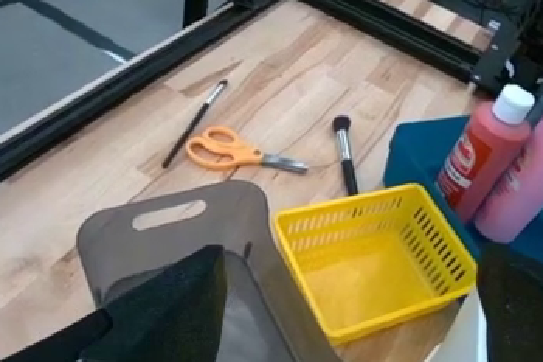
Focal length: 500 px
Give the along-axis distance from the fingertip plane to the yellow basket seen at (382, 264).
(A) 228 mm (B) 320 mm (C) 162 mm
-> (B)
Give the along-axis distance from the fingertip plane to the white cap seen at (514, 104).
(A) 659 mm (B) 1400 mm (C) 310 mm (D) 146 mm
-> (C)
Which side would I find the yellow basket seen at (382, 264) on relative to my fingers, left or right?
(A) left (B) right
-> (B)
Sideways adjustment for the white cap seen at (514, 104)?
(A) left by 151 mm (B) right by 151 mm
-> (B)
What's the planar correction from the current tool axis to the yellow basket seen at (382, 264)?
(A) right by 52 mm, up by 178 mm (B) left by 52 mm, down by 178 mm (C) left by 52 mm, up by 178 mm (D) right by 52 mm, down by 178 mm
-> (D)
